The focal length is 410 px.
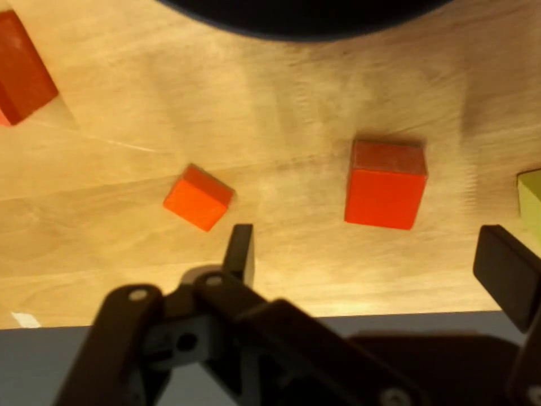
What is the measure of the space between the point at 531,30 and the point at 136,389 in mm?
199

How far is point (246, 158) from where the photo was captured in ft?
0.80

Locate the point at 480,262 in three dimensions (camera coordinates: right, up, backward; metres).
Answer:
(0.080, -0.023, -0.153)

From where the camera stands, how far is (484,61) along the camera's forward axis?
0.18 m

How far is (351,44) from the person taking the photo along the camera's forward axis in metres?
0.19

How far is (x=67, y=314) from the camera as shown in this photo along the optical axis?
1.285ft

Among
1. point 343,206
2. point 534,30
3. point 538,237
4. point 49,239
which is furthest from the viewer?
point 49,239

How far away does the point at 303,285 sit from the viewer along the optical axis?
0.30 meters

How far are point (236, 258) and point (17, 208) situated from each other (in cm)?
25.1

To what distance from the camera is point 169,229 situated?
11.57 inches

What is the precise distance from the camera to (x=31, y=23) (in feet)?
0.71

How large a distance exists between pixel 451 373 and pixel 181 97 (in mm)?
191

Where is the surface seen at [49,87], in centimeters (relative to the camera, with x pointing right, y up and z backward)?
(-12.0, 6.3, -23.3)

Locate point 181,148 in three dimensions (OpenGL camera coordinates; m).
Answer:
(-0.052, 0.032, -0.248)

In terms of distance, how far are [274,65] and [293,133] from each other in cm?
3.8

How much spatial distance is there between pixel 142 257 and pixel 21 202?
0.300 ft

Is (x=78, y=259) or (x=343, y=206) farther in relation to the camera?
(x=78, y=259)

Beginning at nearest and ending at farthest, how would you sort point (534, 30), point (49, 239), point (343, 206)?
point (534, 30), point (343, 206), point (49, 239)

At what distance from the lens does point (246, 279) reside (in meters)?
0.13

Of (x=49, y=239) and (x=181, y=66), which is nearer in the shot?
(x=181, y=66)

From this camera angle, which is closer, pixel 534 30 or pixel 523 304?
pixel 523 304

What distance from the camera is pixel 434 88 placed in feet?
0.64

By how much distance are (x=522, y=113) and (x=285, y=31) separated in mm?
135
